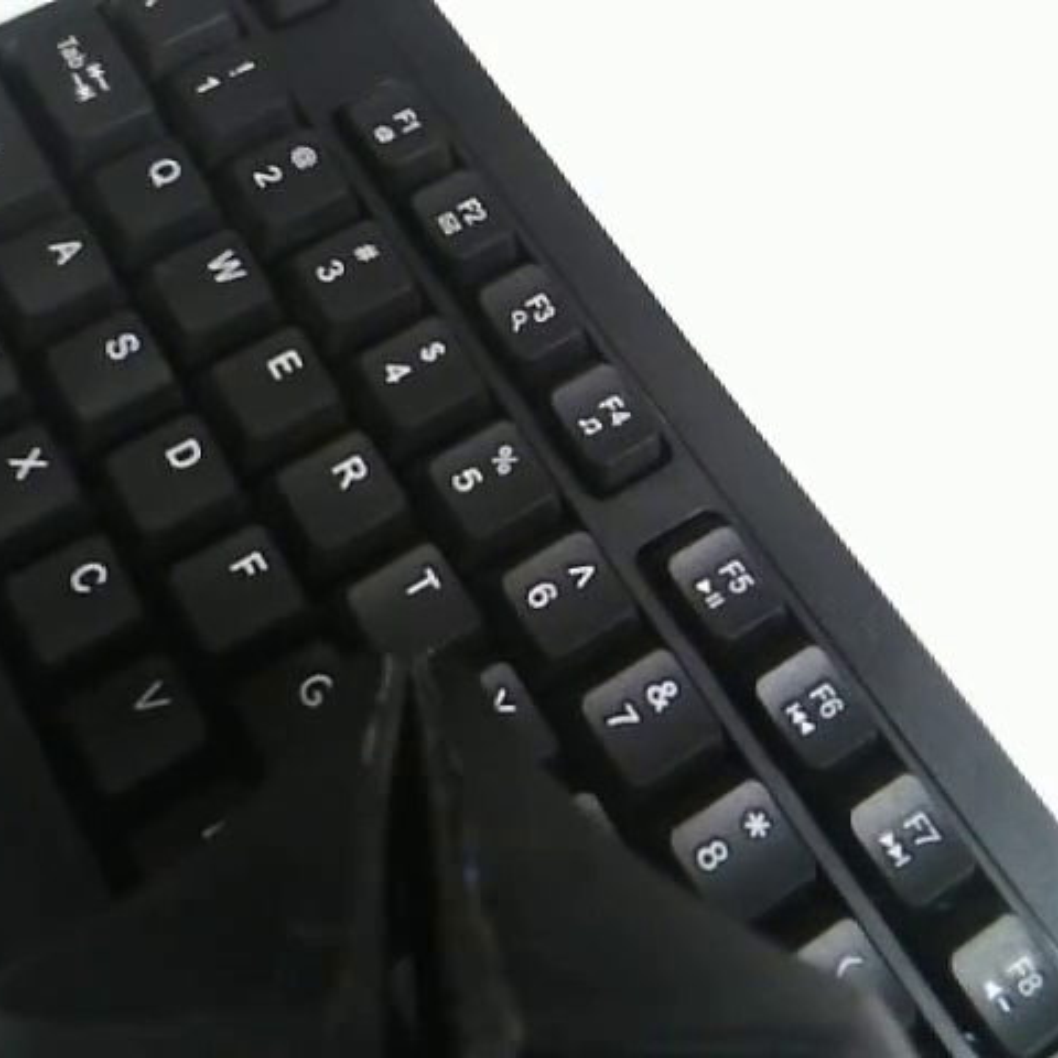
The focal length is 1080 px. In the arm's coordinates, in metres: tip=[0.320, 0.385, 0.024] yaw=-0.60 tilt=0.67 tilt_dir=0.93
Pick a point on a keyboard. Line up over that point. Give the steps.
Keyboard: pixel (164, 353)
Going straight down, the gripper lands at: (395, 796)
Offset right in the picture ≈ -0.034 m
Offset up in the picture ≈ 0.060 m
Picture right, in the arm's axes = (cos(yaw), sin(yaw)) = (cos(-0.60), sin(-0.60)) = (0.825, -0.565)
Picture up, in the arm's axes = (-sin(yaw), cos(yaw)) = (0.565, 0.825)
Move = offset right · picture right + offset up · picture up = -0.034 · (0.825, -0.565) + 0.060 · (0.565, 0.825) = (0.006, 0.069) m
Goal = tip + move = (0.320, 0.385) + (0.006, 0.069) = (0.326, 0.454) m
Distance to move = √(0.006² + 0.069²) = 0.069 m
Lined up before moving (within 0.02 m)? 0.069 ≥ 0.02, so no
